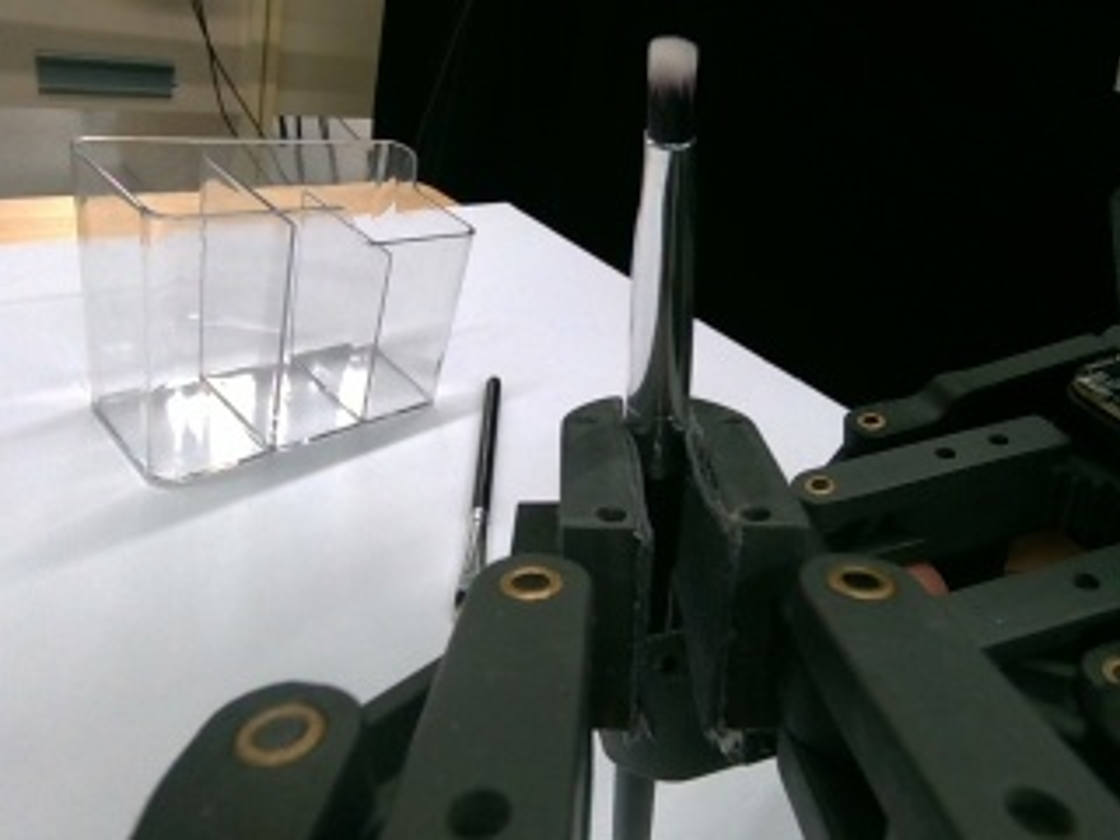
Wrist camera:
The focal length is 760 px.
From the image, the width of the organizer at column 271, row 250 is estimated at 13.1 cm.
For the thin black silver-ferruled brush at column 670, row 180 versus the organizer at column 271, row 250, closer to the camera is the thin black silver-ferruled brush.
